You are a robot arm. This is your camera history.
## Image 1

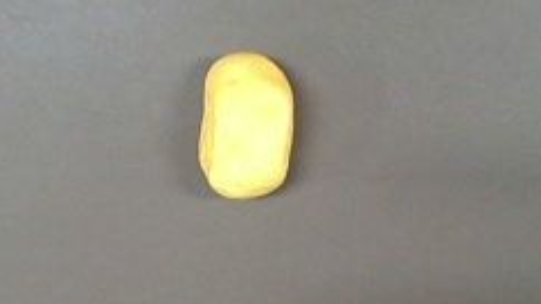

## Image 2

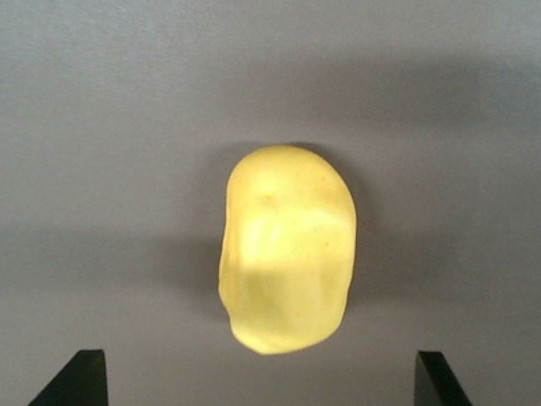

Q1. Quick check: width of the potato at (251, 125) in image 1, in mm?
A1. roughly 59 millimetres

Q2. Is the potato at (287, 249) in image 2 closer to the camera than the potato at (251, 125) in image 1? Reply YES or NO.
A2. YES

